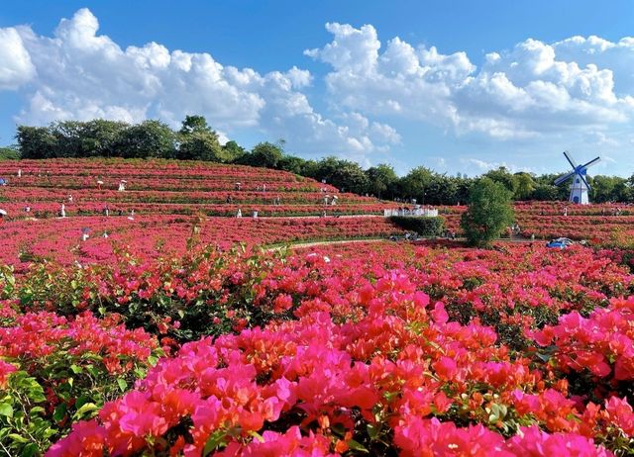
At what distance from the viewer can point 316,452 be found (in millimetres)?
1064

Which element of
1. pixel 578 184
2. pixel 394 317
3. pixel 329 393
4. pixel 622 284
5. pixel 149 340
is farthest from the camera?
pixel 578 184

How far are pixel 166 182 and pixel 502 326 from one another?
113 feet

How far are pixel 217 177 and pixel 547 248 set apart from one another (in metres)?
33.3

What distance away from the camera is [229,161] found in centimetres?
5262

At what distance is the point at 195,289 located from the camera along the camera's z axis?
4.38m

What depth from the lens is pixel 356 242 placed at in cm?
2219

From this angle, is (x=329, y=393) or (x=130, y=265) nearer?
(x=329, y=393)

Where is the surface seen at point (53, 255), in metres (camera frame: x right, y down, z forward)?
(-6.91, 0.72, 11.10)

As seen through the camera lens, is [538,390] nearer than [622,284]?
Yes

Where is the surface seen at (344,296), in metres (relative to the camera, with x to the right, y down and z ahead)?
(0.25, 0.63, 3.94)

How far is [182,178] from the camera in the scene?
37.1 meters

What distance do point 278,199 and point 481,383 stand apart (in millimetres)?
29504

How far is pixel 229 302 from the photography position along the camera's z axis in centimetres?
434

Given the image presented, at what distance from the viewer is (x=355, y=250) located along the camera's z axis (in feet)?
60.4

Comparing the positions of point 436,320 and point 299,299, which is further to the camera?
point 299,299

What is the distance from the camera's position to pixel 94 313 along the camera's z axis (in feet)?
14.2

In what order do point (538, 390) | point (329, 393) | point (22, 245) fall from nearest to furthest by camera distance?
point (329, 393) < point (538, 390) < point (22, 245)

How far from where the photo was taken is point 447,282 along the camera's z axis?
14.8 ft

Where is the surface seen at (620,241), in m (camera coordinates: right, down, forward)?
(7.15, 0.31, 9.95)

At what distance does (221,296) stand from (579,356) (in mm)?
3314

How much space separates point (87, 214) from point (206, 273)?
80.2ft

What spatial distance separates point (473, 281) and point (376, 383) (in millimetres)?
3854
